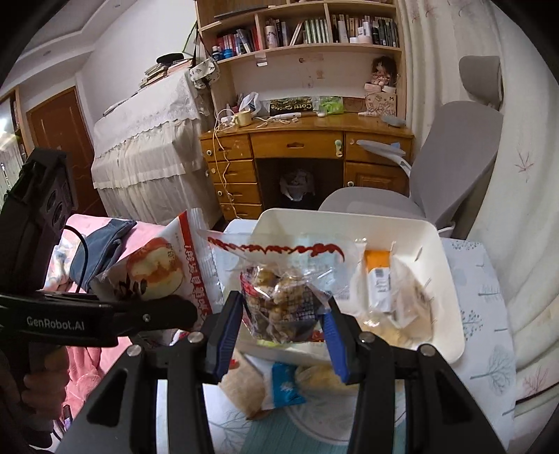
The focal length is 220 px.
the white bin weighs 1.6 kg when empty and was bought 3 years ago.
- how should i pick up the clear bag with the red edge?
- gently, by its top edge
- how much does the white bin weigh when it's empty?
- the white bin weighs 1.6 kg when empty.
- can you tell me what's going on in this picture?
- a black two-fingered gripper is holding a clear bag with a red edge over a white bin of packages, with a wooden desk, bookshelves and an office chair behind it.
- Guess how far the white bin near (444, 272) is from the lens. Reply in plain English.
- The camera is 24.6cm from the white bin near (444, 272).
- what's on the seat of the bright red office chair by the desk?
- the office chair by the desk is actually grey, not bright red.
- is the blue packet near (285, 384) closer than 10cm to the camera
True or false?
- False
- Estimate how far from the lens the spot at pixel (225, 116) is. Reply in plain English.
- 121.1cm.
